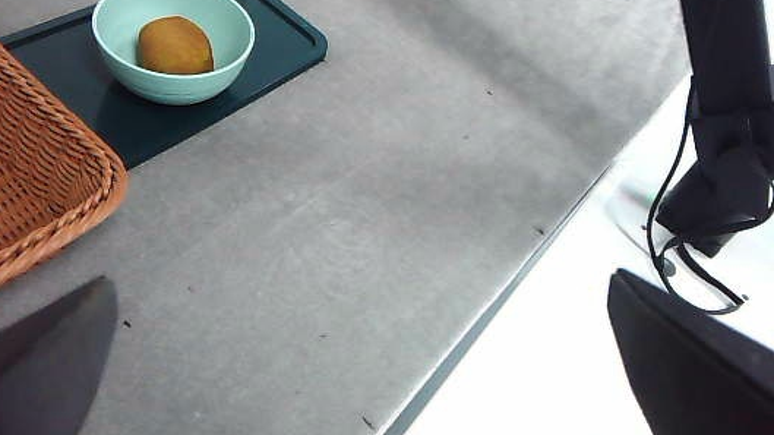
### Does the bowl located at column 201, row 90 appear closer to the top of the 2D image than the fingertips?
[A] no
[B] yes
B

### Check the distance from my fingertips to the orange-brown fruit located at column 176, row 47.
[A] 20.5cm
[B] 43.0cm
B

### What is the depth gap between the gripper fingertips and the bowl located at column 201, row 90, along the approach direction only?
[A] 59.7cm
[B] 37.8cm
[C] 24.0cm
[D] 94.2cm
B

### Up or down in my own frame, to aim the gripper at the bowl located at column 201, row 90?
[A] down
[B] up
A

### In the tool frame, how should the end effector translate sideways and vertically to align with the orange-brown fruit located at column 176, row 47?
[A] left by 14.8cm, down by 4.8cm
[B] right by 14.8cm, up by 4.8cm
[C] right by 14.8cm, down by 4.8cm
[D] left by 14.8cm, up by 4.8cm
A

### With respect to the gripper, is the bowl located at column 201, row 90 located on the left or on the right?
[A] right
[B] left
B

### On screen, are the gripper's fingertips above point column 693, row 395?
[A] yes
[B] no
A

